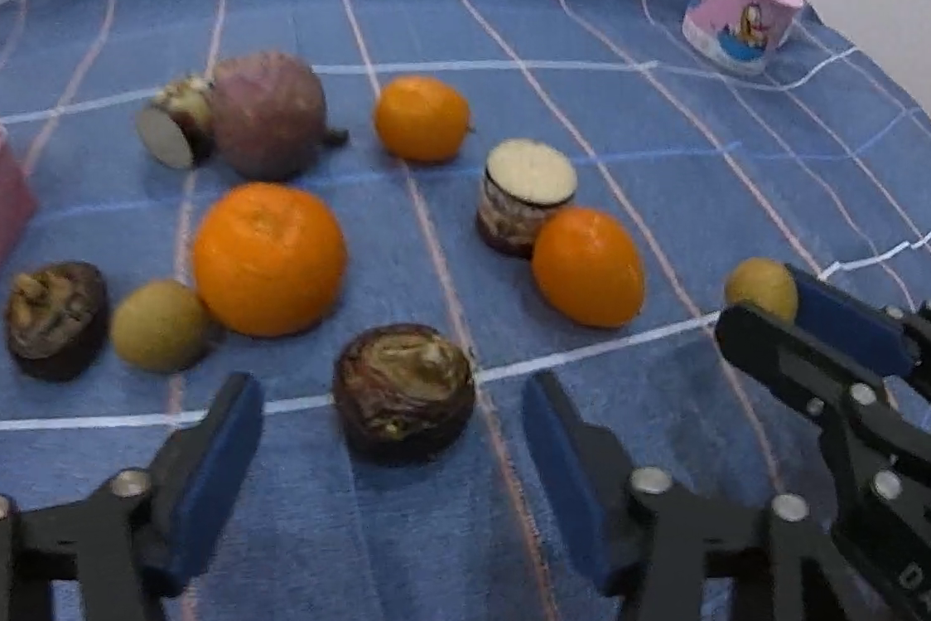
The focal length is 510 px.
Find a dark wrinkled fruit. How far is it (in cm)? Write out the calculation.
Position in the image: (404, 390)
Endpoints: (336, 406), (473, 378)
Size in pixels = √((473 − 336)² + (406 − 378)²) = 140 px
Actual size ≈ 3.5 cm
Depth = focal length × actual size / size in pixels = 510 × 3.5 / 140 = 12.8 cm
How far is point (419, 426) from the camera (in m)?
0.12
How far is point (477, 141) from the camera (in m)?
0.22
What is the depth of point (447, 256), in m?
0.18
